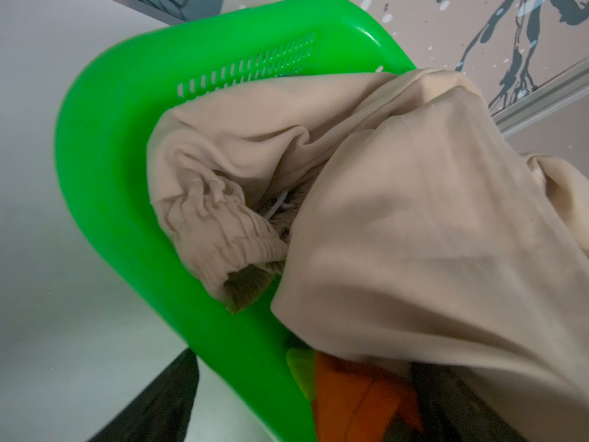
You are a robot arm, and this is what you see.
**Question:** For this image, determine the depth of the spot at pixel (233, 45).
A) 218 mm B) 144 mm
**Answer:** B) 144 mm

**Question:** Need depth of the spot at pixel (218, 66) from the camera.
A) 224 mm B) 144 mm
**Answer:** B) 144 mm

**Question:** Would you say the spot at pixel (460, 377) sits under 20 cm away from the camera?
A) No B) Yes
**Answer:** B) Yes

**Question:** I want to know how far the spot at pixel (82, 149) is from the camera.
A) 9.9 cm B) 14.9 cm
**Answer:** A) 9.9 cm

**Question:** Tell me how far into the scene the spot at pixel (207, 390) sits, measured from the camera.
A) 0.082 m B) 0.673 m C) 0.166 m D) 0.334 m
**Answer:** C) 0.166 m

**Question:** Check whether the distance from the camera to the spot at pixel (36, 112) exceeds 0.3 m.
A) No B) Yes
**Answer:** A) No

